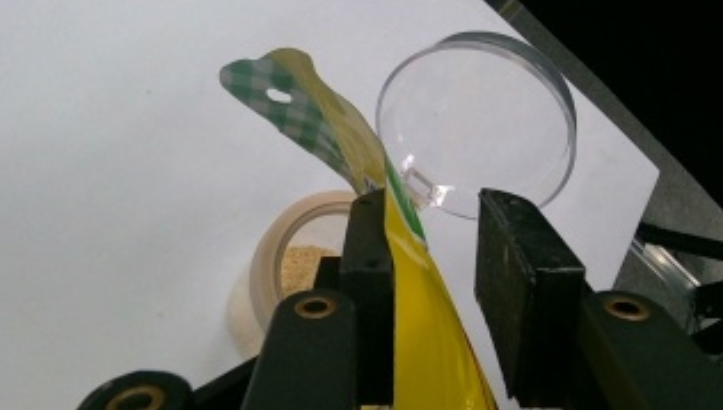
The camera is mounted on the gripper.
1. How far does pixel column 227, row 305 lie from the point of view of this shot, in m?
0.279 m
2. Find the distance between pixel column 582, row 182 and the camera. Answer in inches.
16.3 in
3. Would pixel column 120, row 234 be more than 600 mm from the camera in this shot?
no
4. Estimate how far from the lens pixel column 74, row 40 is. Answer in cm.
30.4 cm
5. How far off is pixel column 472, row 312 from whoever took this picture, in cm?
33.1 cm
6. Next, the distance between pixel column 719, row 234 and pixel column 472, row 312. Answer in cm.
147.8 cm
